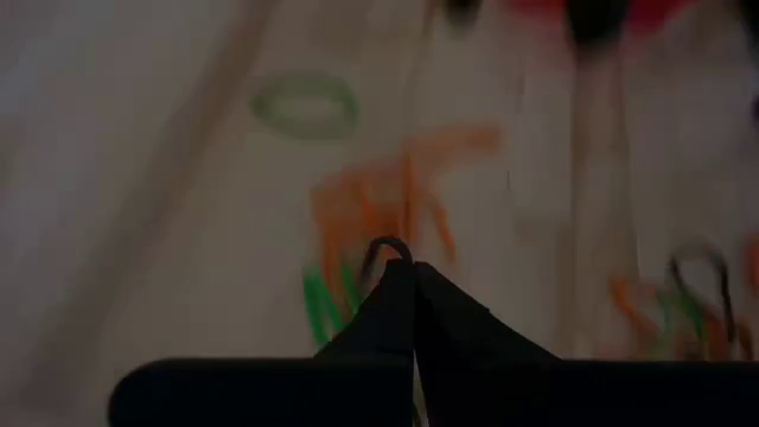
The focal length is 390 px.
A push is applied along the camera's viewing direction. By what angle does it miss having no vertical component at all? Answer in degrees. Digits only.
63
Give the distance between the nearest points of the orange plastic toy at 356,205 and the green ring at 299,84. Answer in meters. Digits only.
0.024
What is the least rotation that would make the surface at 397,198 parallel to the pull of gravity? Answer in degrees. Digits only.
88
